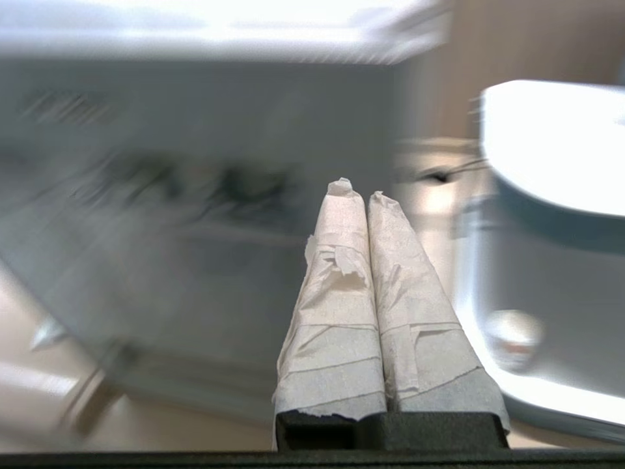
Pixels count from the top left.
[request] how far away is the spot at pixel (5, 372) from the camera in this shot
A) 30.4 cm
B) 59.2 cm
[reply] B) 59.2 cm
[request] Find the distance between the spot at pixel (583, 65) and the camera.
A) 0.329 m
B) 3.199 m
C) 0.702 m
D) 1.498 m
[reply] C) 0.702 m
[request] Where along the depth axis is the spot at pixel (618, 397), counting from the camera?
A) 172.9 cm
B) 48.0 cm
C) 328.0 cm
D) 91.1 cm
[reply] B) 48.0 cm
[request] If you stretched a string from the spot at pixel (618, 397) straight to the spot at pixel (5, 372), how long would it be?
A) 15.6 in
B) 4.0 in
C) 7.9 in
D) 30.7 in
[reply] D) 30.7 in
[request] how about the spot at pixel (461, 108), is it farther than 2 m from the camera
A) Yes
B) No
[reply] B) No
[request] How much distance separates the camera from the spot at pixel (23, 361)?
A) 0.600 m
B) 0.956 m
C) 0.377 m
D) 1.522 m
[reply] A) 0.600 m
